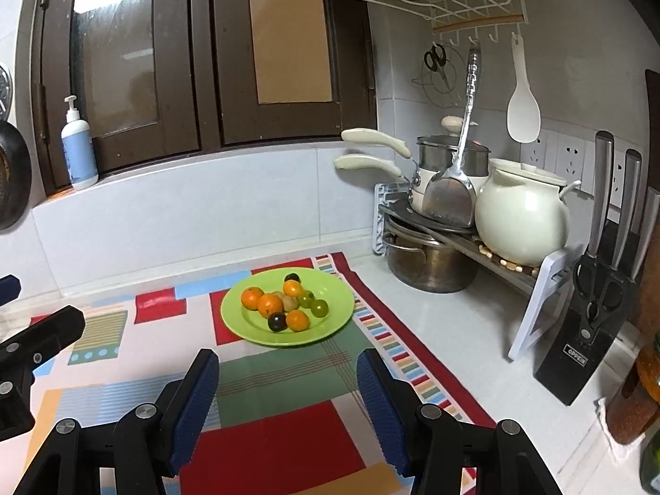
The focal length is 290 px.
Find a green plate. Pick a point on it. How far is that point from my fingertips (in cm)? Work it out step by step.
Where the fingertips would meet: at (290, 355), depth: about 12.9 cm
Green plate: at (333, 317), depth: about 44.5 cm
Forward = object depth - fingertip depth = 44.5 - 12.9 = 31.6 cm
Right of the fingertips: about 6.9 cm
Down from the fingertips: about 2.8 cm
Total distance = sqrt(forward^2 + right^2 + down^2) = sqrt(31.6^2 + 6.9^2 + 2.8^2) = 32.5 cm
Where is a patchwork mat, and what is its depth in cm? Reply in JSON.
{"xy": [274, 423], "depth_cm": 29.9}
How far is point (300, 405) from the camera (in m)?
0.32
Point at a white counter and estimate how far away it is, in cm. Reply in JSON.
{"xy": [448, 328], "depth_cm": 40.9}
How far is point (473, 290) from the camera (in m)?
0.49
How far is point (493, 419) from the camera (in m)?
0.25
